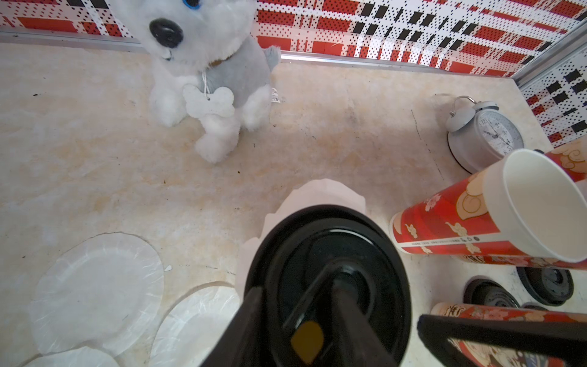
Putting the black lid near (365, 241) and the grey alarm clock near (486, 136) in a lunchbox without changing their sideways order in the image, on which side does the black lid near (365, 241) end up: left or right? left
From the camera's view, to catch the grey alarm clock near (486, 136) before it topples sideways into the black lid near (365, 241), put the support on its left or right side? left
Suppose a leash fixed at the camera lets a toy go as far as the grey alarm clock near (486, 136) at most. Could the toy get to the black lid near (365, 241)? yes
If the black lid near (365, 241) and the grey alarm clock near (486, 136) swapped places, would the black lid near (365, 241) look smaller to the camera afterward? yes
